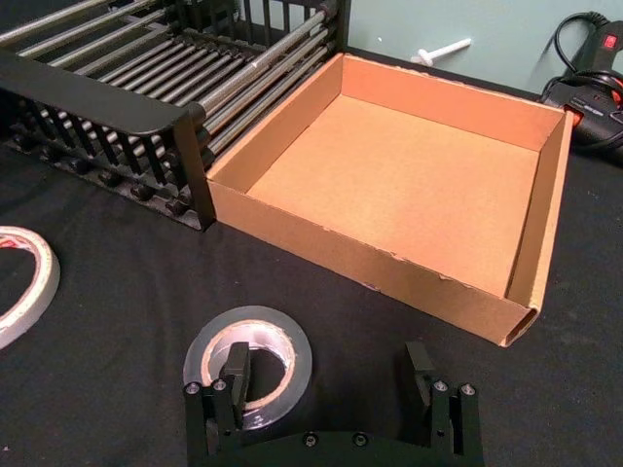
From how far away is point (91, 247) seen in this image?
25.1cm

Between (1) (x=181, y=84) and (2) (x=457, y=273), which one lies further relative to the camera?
(1) (x=181, y=84)

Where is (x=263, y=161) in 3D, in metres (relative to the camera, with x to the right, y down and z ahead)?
(-0.038, -0.058, 0.288)

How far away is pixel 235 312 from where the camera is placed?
207 millimetres

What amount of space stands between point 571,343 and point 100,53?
0.455 m

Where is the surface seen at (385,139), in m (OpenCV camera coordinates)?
(0.062, -0.086, 0.329)

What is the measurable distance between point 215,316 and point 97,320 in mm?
67

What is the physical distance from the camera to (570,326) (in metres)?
0.216

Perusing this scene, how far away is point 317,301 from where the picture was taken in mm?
226

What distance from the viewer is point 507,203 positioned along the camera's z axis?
0.280m

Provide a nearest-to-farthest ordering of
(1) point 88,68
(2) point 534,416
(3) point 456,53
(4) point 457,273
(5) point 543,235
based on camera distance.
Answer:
(2) point 534,416 → (5) point 543,235 → (4) point 457,273 → (1) point 88,68 → (3) point 456,53

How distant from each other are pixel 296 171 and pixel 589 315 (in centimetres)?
21.4

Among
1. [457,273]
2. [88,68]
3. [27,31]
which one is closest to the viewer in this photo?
[457,273]

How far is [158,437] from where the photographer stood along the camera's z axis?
0.177m

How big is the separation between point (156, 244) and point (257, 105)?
0.402 ft

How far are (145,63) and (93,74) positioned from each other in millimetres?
51

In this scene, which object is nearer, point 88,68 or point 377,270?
point 377,270

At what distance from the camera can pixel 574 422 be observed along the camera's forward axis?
18.3 centimetres

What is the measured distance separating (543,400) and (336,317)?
0.367 ft

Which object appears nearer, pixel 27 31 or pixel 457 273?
pixel 457 273

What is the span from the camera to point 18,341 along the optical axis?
0.208m

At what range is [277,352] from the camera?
0.201m

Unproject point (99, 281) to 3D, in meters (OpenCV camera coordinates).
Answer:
(-0.131, 0.026, 0.233)
